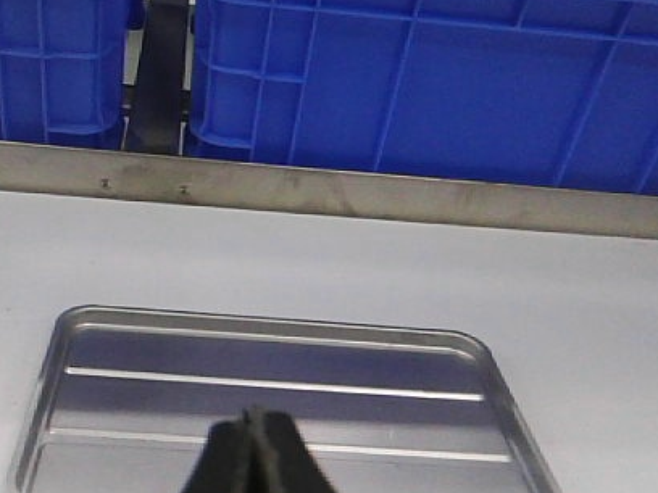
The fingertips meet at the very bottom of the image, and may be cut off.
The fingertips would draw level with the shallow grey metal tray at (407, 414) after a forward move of 0.25 metres.
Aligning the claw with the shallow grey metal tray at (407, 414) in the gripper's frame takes 0.08 metres right and 0.14 metres down.
